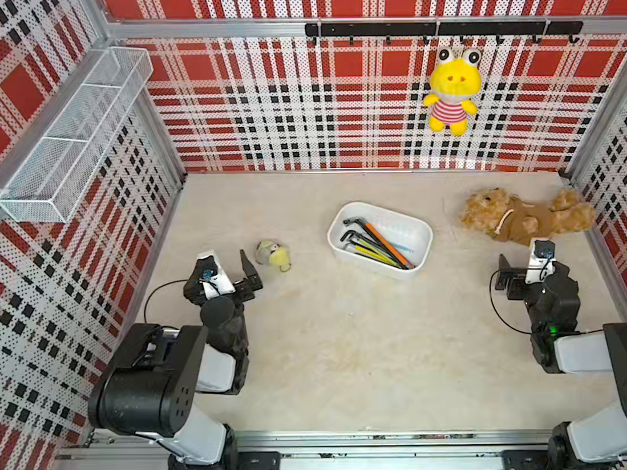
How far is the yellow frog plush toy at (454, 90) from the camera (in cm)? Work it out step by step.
Actual span: about 11.2 cm
Opposite edges: (431, 88), (478, 93)
Span in pixels = sqrt((478 - 431)^2 + (93 - 88)^2) = 47 px
Focal length: about 420 px
Depth = focal length * actual span / span in pixels = 420 * 11.2 / 47 = 100.1 cm
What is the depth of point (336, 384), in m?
0.86
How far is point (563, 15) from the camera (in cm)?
91.6
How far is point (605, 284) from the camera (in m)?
1.01
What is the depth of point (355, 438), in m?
0.82
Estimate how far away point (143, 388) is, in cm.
46.1
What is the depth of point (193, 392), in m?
0.51
